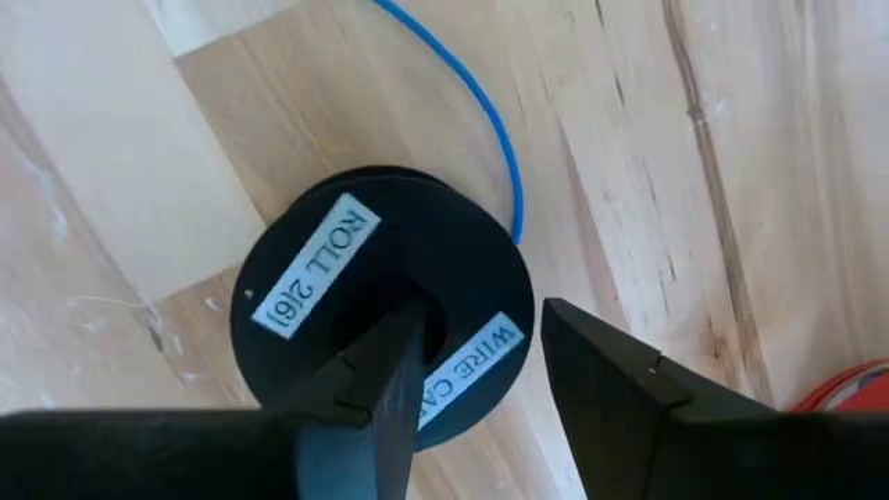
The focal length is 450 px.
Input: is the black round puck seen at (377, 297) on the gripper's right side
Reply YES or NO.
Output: NO
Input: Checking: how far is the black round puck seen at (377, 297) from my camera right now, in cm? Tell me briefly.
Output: Depth: 9.8 cm.
